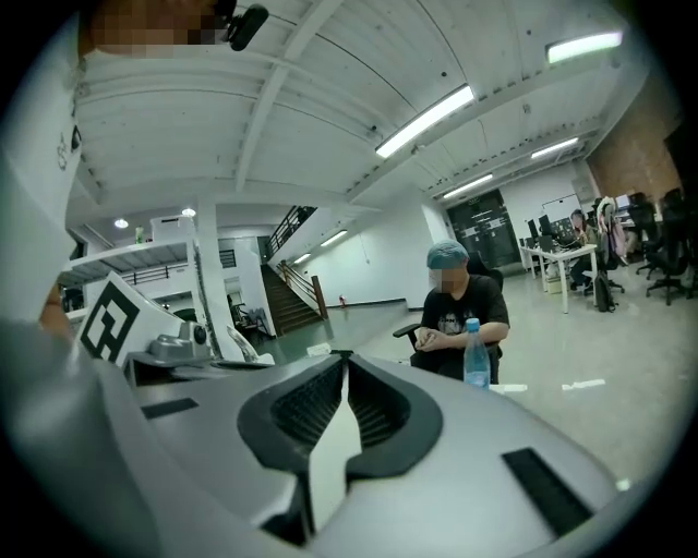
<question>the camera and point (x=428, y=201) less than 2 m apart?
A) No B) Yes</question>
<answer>A</answer>
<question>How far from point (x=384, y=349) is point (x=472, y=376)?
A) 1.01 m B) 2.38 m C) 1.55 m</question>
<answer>B</answer>
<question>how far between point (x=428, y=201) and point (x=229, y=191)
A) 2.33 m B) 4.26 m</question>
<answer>B</answer>
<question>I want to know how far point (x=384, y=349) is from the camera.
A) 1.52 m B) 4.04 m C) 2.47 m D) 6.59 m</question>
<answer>C</answer>
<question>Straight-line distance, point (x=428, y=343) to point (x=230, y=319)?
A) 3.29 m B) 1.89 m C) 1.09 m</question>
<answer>B</answer>
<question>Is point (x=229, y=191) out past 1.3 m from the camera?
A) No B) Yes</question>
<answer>B</answer>
